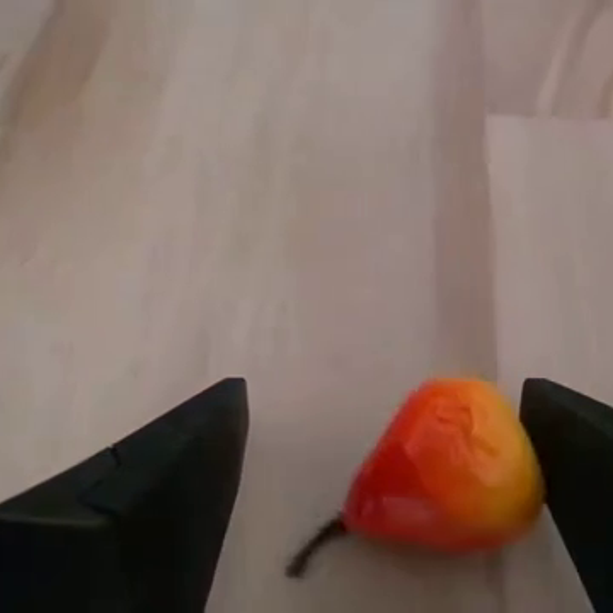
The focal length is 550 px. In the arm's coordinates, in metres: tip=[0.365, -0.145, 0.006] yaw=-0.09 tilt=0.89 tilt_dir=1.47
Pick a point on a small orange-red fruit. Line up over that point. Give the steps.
Small orange-red fruit: pixel (446, 469)
Where the gripper would land: (385, 422)
Gap right in the image: about 0.008 m
Gap up in the image: about -0.016 m
Image right, in the arm's axes = (cos(yaw), sin(yaw)) = (cos(-0.09), sin(-0.09)) = (0.996, -0.090)
Image up, in the arm's axes = (-sin(yaw), cos(yaw)) = (0.090, 0.996)
Move = gap right * image right + gap up * image up = 0.008 * (0.996, -0.090) + (-0.016) * (0.090, 0.996) = (0.007, -0.017) m
Goal = tip + move = (0.365, -0.145) + (0.007, -0.017) = (0.372, -0.162) m
Length of the move = sqrt(0.007^2 + (-0.017)^2) = 0.018 m
Lined up to begin with (within 0.02 m)? 0.018 < 0.02, so yes
